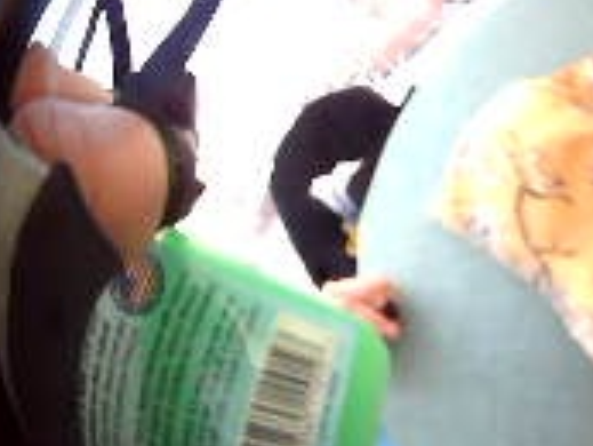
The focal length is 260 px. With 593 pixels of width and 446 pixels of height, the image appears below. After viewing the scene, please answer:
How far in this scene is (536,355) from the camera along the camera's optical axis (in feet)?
0.373

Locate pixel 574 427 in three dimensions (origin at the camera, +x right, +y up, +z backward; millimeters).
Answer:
(156, -139, -67)

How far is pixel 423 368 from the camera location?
0.674ft

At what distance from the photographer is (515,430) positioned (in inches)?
4.09

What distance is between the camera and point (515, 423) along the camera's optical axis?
0.107m

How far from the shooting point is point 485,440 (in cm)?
12.2

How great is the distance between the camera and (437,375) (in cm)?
18.8

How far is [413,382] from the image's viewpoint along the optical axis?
0.692 ft

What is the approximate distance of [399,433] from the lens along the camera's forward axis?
0.705 feet

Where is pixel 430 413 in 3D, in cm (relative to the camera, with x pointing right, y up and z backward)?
(10.6, -18.0, -18.2)

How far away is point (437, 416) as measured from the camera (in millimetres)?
173

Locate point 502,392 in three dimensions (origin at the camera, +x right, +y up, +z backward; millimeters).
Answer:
(138, -132, -127)
